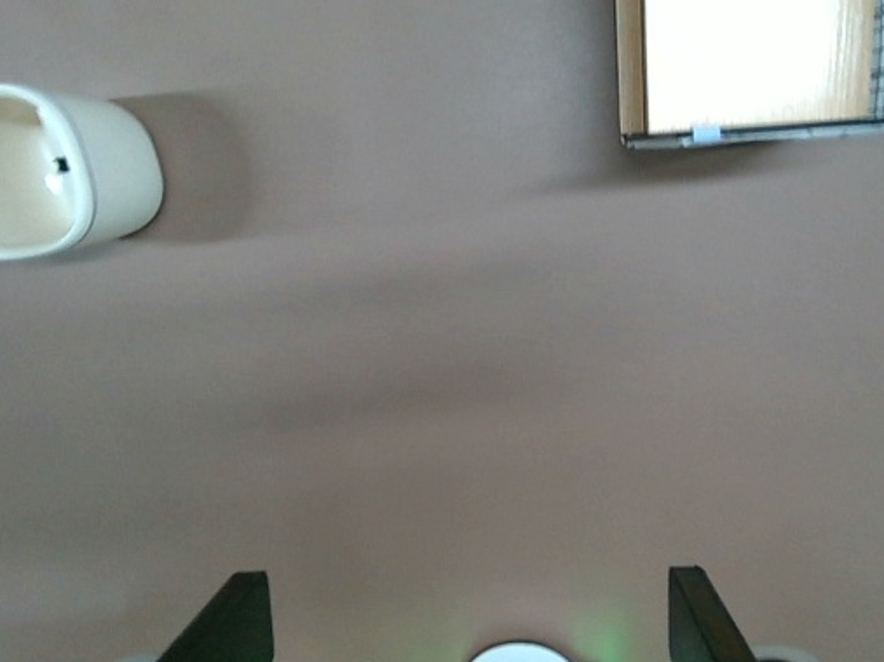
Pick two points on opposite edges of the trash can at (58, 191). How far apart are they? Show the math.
Real span ≈ 12.0 cm
Edges: (58, 94), (58, 251)
Span in pixels = 251 - 94 = 157 px
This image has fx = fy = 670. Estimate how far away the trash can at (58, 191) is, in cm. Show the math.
Distance from the camera = focal length × real span / span in pixels = 670 × 12.0 / 157 = 51.2 cm
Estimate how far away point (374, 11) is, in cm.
60.2
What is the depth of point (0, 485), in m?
0.737
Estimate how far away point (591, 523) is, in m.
0.736
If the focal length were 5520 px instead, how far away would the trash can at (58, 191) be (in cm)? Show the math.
Distance from the camera = focal length × real span / span in pixels = 5520 × 12.0 / 157 = 421.9 cm
